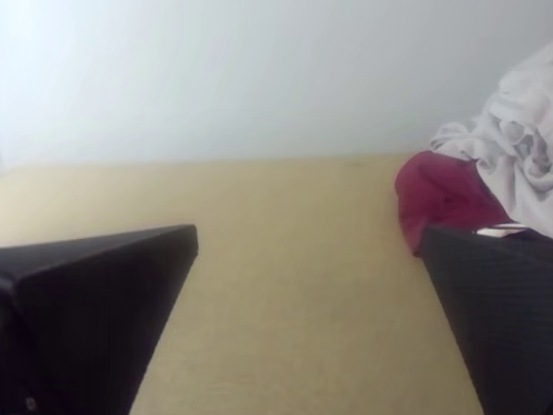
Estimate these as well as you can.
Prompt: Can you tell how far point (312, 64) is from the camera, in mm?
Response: Maybe 597 mm.

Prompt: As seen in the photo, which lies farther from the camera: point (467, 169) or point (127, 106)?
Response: The more distant is point (127, 106).

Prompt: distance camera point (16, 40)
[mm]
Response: 777 mm, roughly.

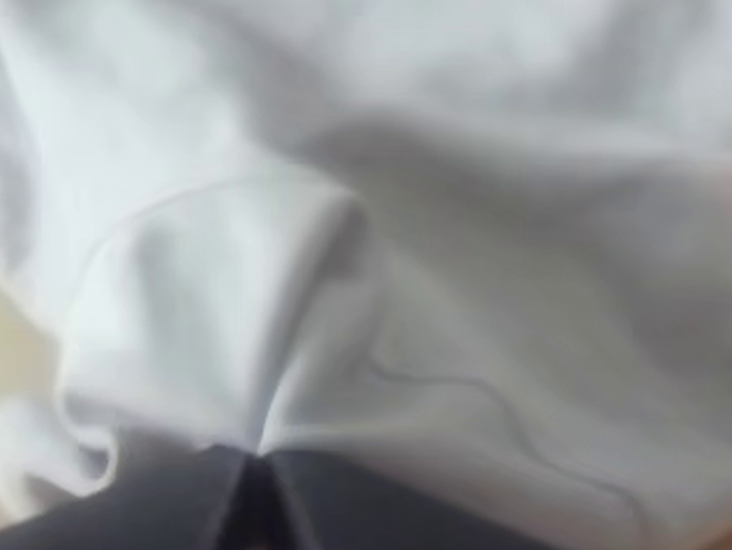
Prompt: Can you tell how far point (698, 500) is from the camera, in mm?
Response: Maybe 168 mm.

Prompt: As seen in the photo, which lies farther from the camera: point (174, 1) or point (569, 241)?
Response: The more distant is point (174, 1).

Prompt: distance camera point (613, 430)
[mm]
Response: 173 mm, roughly.

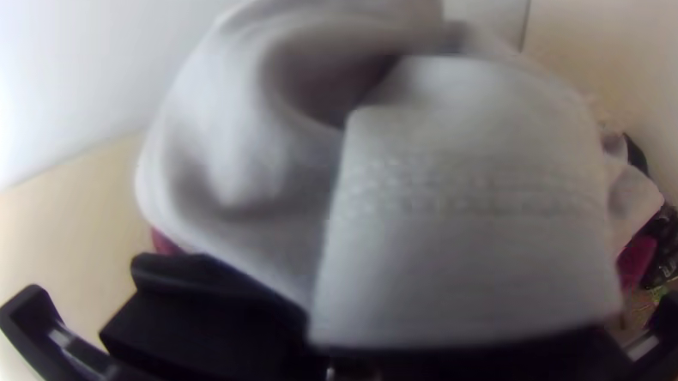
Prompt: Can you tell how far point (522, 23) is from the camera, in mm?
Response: Maybe 416 mm.

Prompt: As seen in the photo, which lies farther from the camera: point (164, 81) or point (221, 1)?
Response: The more distant is point (164, 81).

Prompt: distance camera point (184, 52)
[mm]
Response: 357 mm, roughly.

